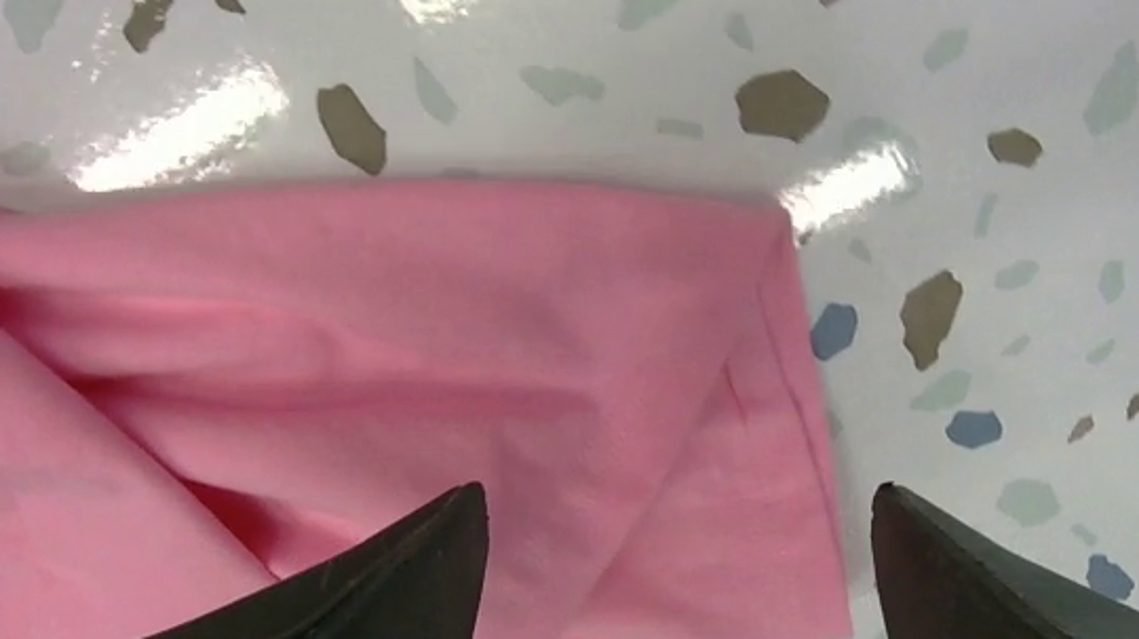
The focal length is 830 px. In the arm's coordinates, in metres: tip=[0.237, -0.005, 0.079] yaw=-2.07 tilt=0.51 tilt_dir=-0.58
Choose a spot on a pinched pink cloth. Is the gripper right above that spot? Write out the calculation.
Pinched pink cloth: pixel (243, 378)
Where the gripper would land: (668, 386)
Error right in the picture: about -0.101 m
Error up in the picture: about 0.005 m
Picture right, in the arm's axes = (cos(yaw), sin(yaw)) = (cos(-2.07), sin(-2.07)) = (-0.479, -0.878)
Picture up, in the arm's axes = (-sin(yaw), cos(yaw)) = (0.878, -0.479)
Move = error right * picture right + error up * picture up = -0.101 * (-0.479, -0.878) + 0.005 * (0.878, -0.479) = (0.053, 0.086) m
New position = tip + move = (0.237, -0.005) + (0.053, 0.086) = (0.290, 0.081) m
Length of the move = sqrt(0.053^2 + 0.086^2) = 0.101 m
Lined up (within 0.02 m)? 0.101 >= 0.02, so no
